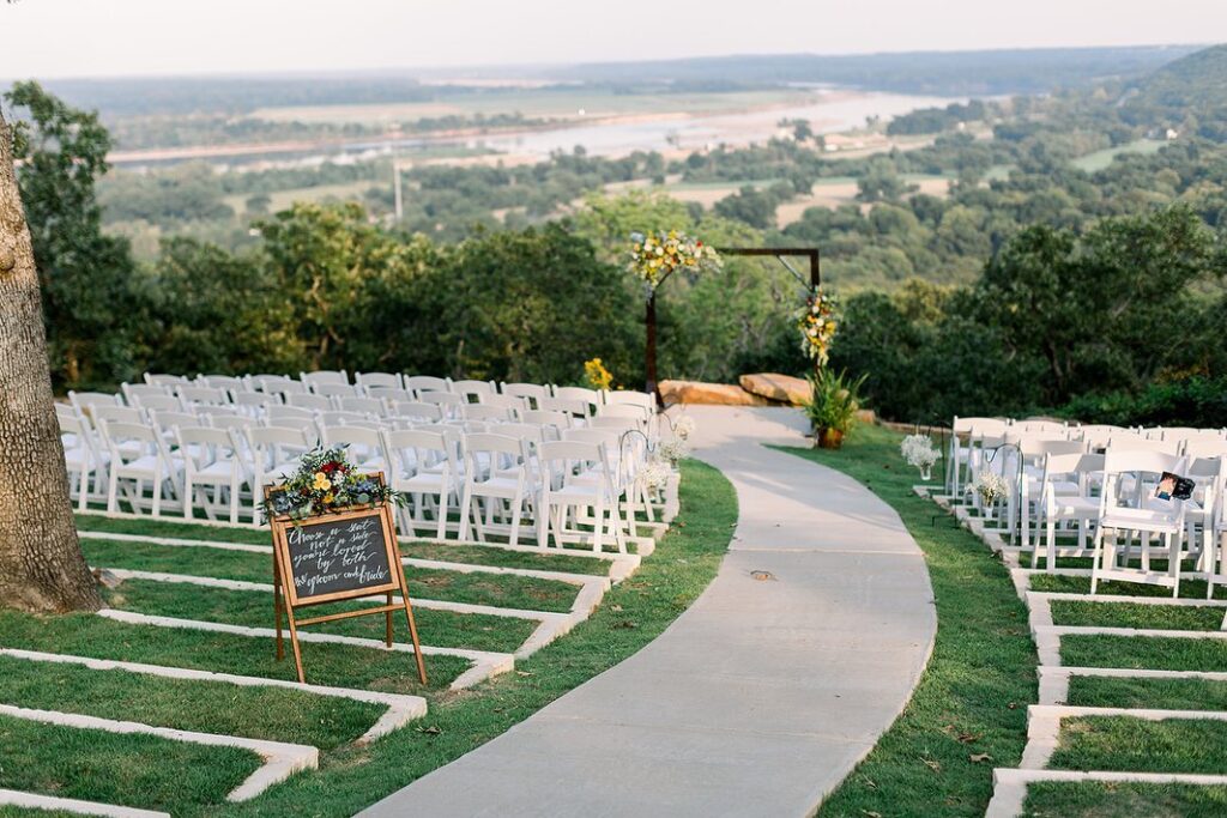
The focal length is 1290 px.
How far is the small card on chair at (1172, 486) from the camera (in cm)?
855.5
